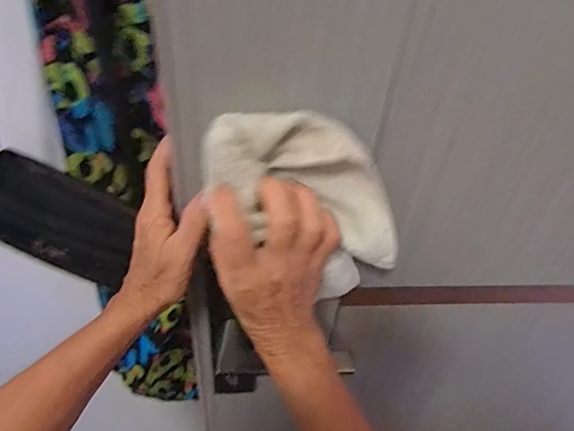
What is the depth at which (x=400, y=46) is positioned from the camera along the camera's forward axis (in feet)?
0.95

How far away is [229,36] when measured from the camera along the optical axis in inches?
11.16

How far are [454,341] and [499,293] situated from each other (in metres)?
0.56

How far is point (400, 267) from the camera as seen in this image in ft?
1.42

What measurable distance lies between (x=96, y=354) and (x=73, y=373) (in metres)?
0.02

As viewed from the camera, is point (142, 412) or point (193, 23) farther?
point (142, 412)

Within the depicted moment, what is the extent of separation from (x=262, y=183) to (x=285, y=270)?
0.06m

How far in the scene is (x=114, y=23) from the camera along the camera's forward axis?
372 millimetres

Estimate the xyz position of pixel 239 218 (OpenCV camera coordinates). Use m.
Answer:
(-0.033, 0.002, 0.311)

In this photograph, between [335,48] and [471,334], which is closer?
[335,48]

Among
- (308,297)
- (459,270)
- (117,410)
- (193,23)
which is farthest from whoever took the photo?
(117,410)

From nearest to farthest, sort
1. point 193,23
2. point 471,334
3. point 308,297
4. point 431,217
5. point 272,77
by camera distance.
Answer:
point 193,23 → point 272,77 → point 308,297 → point 431,217 → point 471,334

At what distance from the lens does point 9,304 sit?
2.459 feet

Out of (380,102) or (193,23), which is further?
(380,102)

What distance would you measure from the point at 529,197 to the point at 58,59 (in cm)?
42.8

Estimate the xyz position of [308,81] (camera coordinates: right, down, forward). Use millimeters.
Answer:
(15, -91, 303)

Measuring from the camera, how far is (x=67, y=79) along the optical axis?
0.40 meters

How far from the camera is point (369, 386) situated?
1049 millimetres

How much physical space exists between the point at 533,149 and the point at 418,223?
0.354ft

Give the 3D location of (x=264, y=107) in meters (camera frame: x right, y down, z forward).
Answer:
(-0.016, -0.075, 0.312)

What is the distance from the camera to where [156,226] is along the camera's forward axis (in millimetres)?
344

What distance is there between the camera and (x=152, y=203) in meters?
0.35

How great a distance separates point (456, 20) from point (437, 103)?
5.8cm
